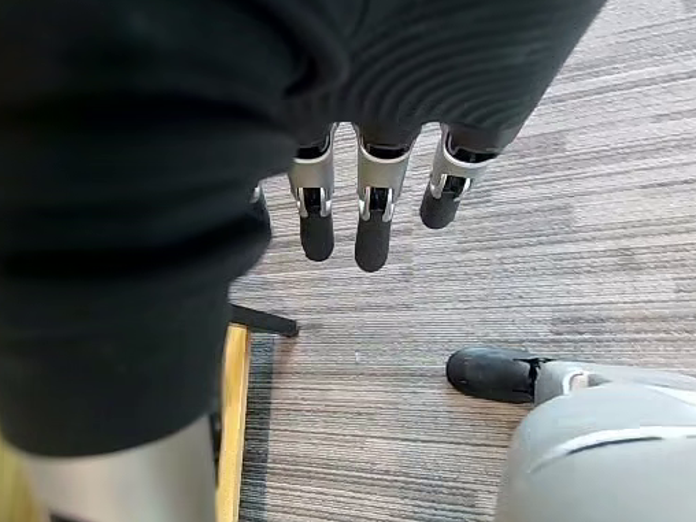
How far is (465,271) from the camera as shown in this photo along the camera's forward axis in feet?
1.897

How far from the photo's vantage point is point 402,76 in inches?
2.64

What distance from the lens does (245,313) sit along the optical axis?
53.6cm

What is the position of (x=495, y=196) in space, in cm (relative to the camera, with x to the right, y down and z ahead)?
(20.6, -8.9, 58.6)

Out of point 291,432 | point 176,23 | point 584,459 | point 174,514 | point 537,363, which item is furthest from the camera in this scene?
point 291,432

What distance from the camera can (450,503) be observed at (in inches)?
20.55

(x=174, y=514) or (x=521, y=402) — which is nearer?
(x=174, y=514)

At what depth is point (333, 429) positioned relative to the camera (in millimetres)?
596

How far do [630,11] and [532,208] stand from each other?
1.000 ft

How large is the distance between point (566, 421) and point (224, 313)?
0.480ft

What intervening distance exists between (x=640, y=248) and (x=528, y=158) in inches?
7.12

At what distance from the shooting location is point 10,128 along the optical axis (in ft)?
0.122

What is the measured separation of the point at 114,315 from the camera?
0.048 meters

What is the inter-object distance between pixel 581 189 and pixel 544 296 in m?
0.149

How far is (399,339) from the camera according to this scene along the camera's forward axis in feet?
1.937

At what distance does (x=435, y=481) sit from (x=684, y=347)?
335 millimetres

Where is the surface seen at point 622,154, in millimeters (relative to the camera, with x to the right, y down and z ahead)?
(353, -137, 541)

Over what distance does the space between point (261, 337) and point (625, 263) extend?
0.521 meters

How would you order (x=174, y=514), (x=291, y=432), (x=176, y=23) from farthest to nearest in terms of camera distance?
(x=291, y=432) → (x=174, y=514) → (x=176, y=23)

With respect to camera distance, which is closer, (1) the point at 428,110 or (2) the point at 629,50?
(1) the point at 428,110

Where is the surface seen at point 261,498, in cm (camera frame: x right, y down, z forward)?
(-13.0, 35.7, 61.3)

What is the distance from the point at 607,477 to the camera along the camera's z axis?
0.112m

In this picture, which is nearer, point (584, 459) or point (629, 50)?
point (584, 459)
